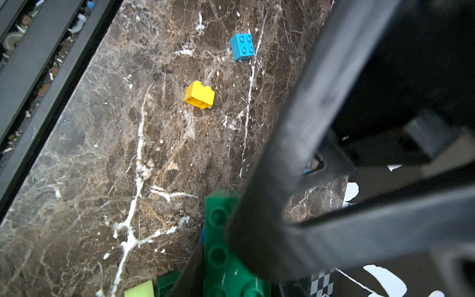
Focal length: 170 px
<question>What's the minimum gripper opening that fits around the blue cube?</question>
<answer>36 mm</answer>
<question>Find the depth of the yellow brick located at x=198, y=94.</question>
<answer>222 mm</answer>
